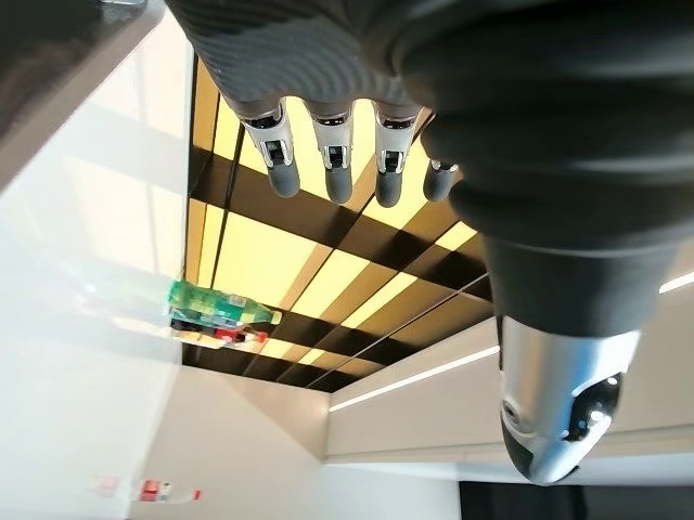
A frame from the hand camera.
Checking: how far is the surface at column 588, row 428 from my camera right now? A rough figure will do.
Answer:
8cm or so.
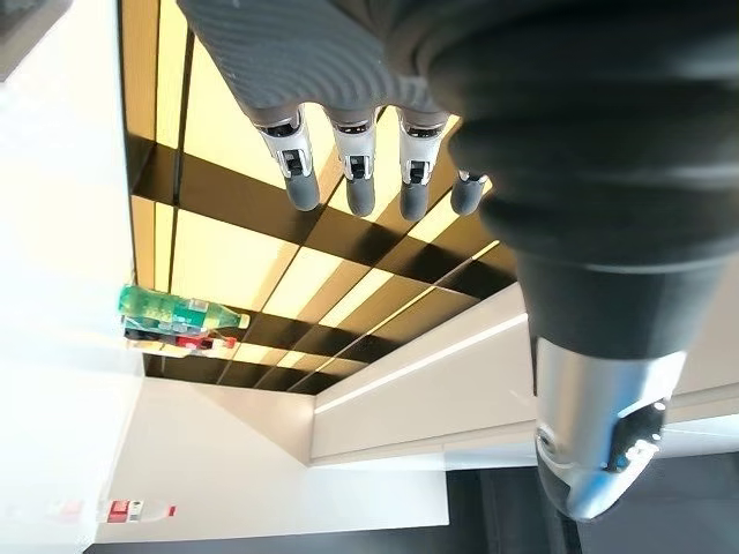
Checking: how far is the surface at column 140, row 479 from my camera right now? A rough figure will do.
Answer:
119cm or so.
